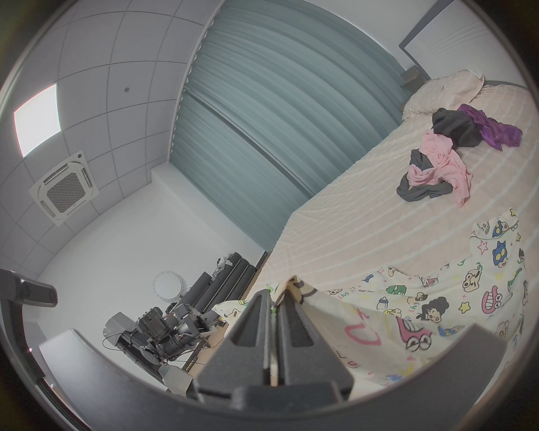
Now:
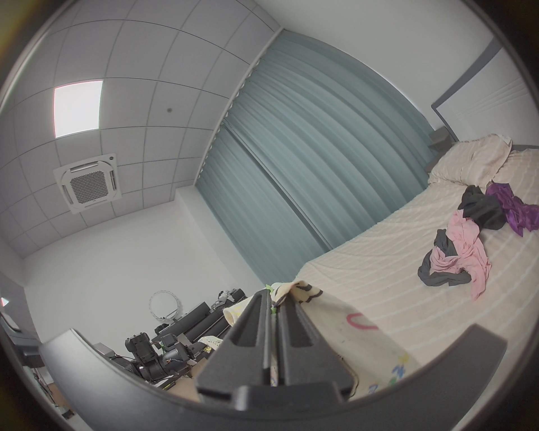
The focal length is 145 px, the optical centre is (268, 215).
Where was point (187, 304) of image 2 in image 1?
[189, 279]
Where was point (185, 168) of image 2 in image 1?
[155, 145]
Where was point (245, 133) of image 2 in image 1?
[210, 95]
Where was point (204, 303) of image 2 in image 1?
[205, 273]
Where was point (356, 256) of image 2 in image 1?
[338, 193]
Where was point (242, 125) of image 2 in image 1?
[205, 87]
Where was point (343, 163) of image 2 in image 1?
[315, 107]
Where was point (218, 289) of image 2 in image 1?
[215, 257]
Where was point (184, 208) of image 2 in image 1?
[163, 187]
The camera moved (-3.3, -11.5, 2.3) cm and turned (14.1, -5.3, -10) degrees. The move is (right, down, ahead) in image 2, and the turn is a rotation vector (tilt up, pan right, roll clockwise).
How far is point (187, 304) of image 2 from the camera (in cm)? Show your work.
Same point in image 1: (189, 279)
Lens distortion: too large to triangulate
Depth by eye ~ 201.1 cm
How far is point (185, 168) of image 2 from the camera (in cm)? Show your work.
Same point in image 1: (155, 145)
Lens distortion: too large to triangulate
Depth by eye ~ 253.1 cm
